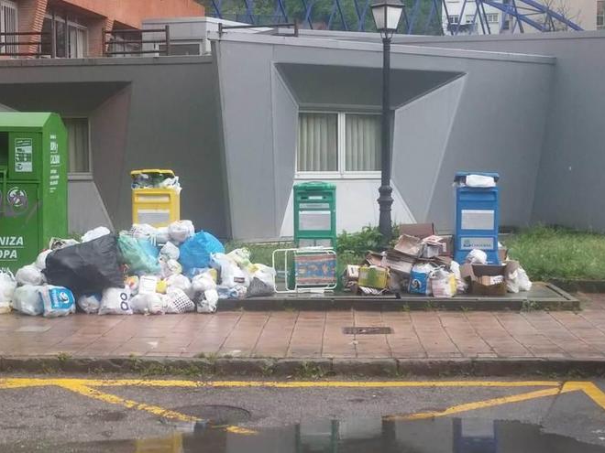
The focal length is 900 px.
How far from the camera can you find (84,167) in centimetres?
1749

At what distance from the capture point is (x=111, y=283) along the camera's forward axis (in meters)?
10.6

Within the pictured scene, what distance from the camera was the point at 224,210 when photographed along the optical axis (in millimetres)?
16660

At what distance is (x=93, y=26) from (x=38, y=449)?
85.6ft

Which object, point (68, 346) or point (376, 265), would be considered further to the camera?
point (376, 265)

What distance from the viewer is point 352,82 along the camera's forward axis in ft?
54.4

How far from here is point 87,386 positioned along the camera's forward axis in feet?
26.0

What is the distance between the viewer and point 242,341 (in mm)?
9194

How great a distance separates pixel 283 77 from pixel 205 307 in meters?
6.44

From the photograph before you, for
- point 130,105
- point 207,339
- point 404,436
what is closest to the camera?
point 404,436

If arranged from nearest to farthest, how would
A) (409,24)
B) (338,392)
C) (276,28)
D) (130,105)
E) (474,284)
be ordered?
1. (338,392)
2. (474,284)
3. (130,105)
4. (276,28)
5. (409,24)

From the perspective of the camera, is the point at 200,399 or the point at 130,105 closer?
the point at 200,399

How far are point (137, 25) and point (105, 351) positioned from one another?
26576 millimetres

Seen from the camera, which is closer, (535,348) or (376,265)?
(535,348)

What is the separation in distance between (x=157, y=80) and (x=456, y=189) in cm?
682

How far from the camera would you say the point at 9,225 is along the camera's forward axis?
11.2 m

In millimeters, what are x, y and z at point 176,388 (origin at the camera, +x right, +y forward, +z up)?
(-1103, 7876, -1421)

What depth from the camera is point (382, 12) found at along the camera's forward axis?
481 inches

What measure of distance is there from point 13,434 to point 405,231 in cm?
652

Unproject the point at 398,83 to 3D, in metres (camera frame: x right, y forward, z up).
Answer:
(1.81, 16.86, 2.70)

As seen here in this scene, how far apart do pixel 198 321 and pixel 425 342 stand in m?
2.70

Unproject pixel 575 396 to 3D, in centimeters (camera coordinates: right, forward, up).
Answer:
(233, 759, -146)

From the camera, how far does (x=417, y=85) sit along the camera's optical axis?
55.9ft
